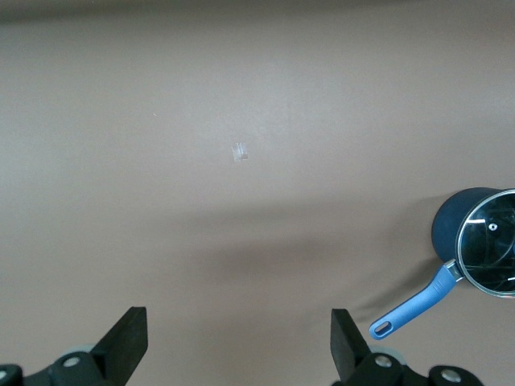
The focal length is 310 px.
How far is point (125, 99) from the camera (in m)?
0.532
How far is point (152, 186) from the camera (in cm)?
55.0
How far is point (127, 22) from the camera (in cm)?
51.7
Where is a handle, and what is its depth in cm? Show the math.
Position in the image: (446, 277)
Endpoints: (374, 338), (456, 270)
Size in the image = √((456 - 374)² + (338 - 270)²) = 107 px
True size ≈ 16.8 cm
Distance from the camera = focal length × true size / size in the image = 310 × 16.8 / 107 = 48.7 cm
